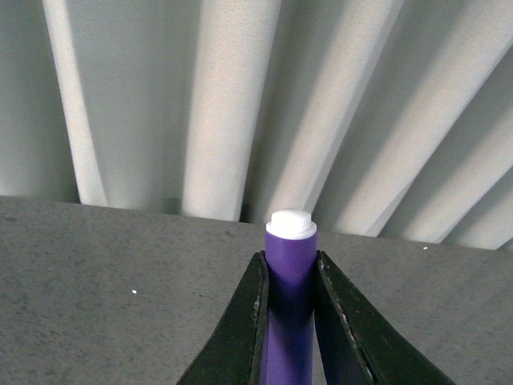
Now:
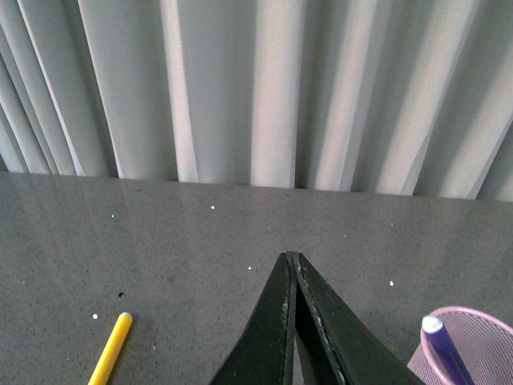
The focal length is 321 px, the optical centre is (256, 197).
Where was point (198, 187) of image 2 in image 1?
[106, 215]
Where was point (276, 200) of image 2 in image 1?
[214, 242]
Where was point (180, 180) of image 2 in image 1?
[81, 203]
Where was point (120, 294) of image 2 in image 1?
out of view
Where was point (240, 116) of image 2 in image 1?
[171, 125]
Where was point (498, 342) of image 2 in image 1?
out of view
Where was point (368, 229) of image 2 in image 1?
hidden
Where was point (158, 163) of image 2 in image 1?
[46, 173]
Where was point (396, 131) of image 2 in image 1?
[374, 166]
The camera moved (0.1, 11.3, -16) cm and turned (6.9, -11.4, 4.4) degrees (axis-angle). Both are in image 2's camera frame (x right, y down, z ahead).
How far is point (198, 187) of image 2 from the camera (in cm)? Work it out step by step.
Match in image 1: (106, 215)
Lens distortion: small
Without the rotation = (106, 215) rotated by (-6.9, 11.4, -4.4) degrees = (180, 260)
Shift in y = 260 - 187 = 73 px
Pixels from centre = 260 - 197 = 63 px
Depth = (focal length * move down - pixels from centre * move ahead) / shift = (321 * 11.3 - 63 * (-16)) / 73 = (3627.3 - (-1008)) / 73 = 4635.3 / 73 = 63.5 cm
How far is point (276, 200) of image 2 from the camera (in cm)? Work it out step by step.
Match in image 1: (214, 242)
Lens distortion: small
Without the rotation = (214, 242) rotated by (-6.9, 11.4, -4.4) degrees = (283, 283)
Shift in y = 283 - 200 = 83 px
Pixels from centre = 283 - 197 = 86 px
Depth = (focal length * move down - pixels from centre * move ahead) / shift = (321 * 11.3 - 86 * (-16)) / 83 = (3627.3 - (-1376)) / 83 = 5003.3 / 83 = 60.3 cm
